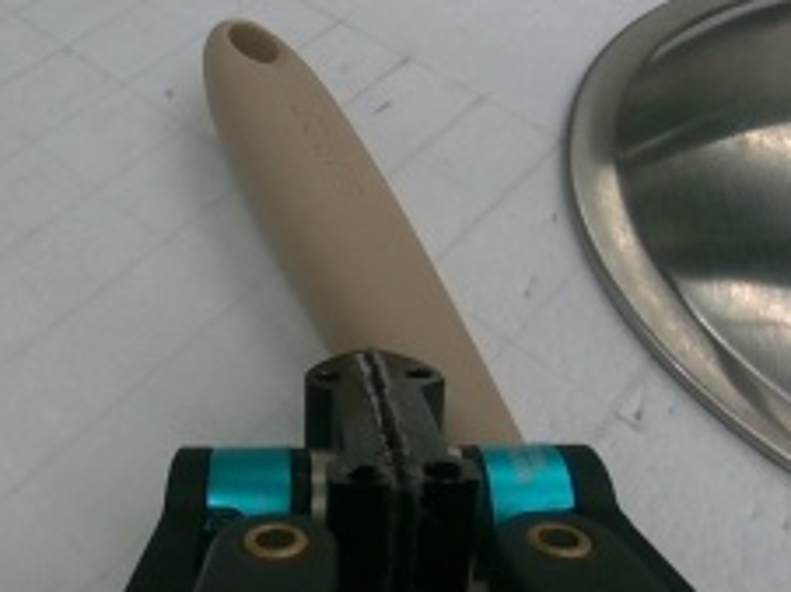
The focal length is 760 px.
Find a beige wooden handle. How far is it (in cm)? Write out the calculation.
Pixel: (334, 222)
Endpoints: (292, 275), (403, 214)
Size in pixels = sqrt((403 - 292)**2 + (275 - 214)**2) = 127 px
Actual size ~ 2.0 cm
Distance from the camera = focal length * actual size / size in pixels = 760 * 2.0 / 127 = 12.0 cm
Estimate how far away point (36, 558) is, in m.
0.108
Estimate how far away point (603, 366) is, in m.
0.123
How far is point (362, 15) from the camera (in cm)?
17.3
